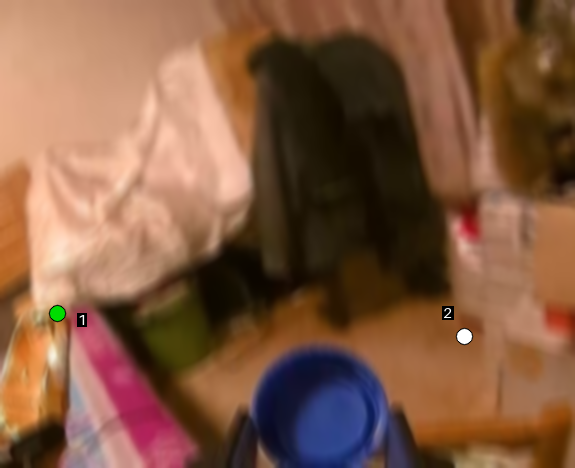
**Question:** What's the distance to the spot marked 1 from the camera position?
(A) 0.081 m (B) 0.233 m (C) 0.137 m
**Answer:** (B) 0.233 m

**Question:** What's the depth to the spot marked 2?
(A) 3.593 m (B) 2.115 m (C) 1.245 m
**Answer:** (C) 1.245 m

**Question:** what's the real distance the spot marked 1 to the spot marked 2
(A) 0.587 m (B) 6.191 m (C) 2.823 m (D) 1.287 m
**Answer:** (D) 1.287 m

